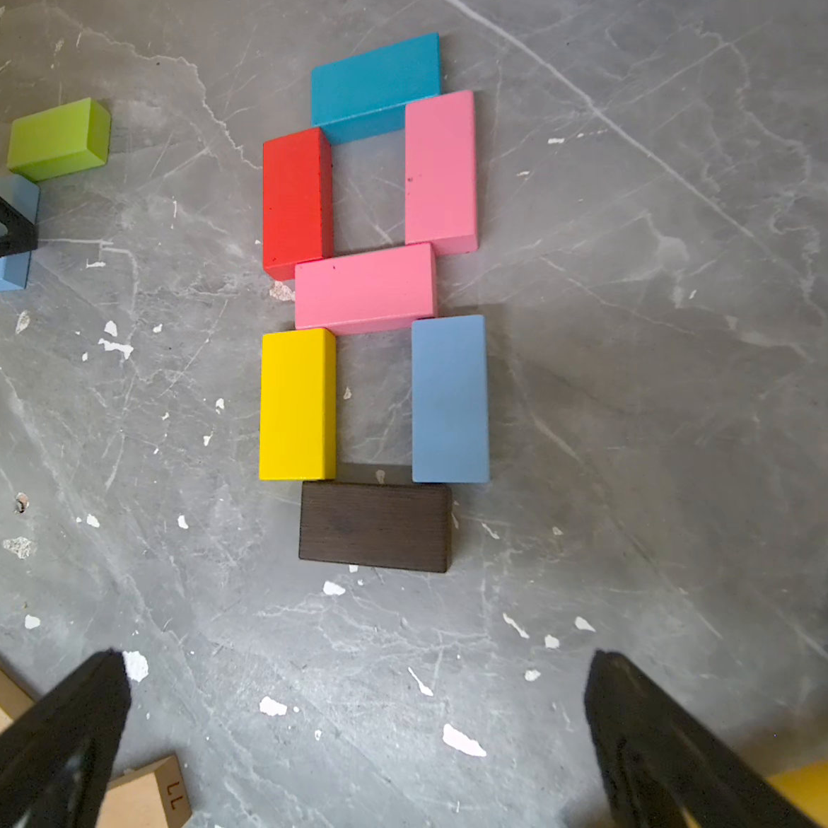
Moving the yellow block at (300,352) toward the pink side block at (442,151): up or down, as seen in the picture? Answer: up
in this photo, which way does the pink side block at (442,151) have to slide to end up at the red block at (296,175): right or left? Answer: left
Direction in the image for moving the yellow block at (300,352) to the red block at (296,175)? Answer up or down. Answer: up
Would a person carrying the pink side block at (442,151) over to the yellow block at (300,352) have to move it toward the right or the left side of the photo? Answer: left
Camera directions only: what left/right, up/down and forward/back move takes the yellow block at (300,352) to the light blue side block at (366,87)? In inches, please. A rough figure will do. Positive means right and down and forward. Answer: [+1, -4, +0]
Estimate the width of the red block at (296,175): is it below 0.5 inches? Write 1 for yes and 0 for no. Answer: 0
Does the width of the yellow block at (300,352) fall short of 2.3 inches? Write 1 for yes and 0 for no. Answer: 1
